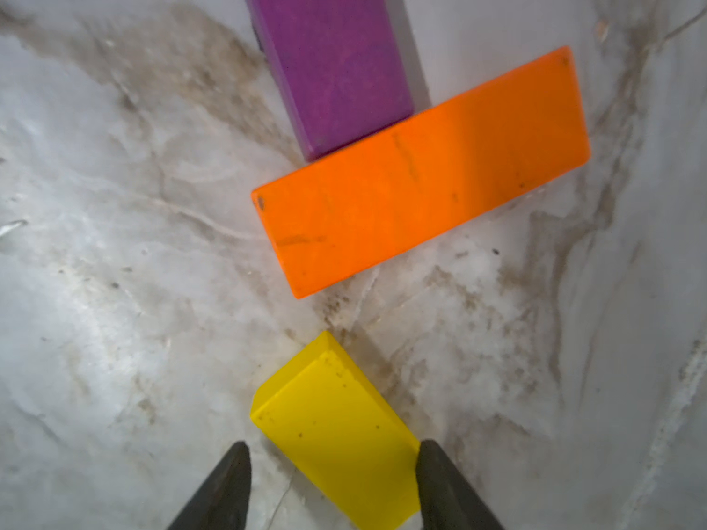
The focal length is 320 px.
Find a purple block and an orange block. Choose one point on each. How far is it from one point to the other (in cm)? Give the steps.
Purple block: at (336, 73), depth ~ 7.3 cm
Orange block: at (422, 169), depth ~ 8.0 cm
Difference in the image plane ~ 2.9 cm
Depth difference = 8.0 - 7.3 = 0.7 cm
Straight-line distance = sqrt(difference in the image plane**2 + depth difference**2) = sqrt(2.9**2 + 0.7**2) = 3.0 cm
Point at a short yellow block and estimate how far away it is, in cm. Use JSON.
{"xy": [340, 433], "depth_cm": 8.9}
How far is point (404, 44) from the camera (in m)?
0.087
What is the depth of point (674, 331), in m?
0.119
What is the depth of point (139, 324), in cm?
9.3
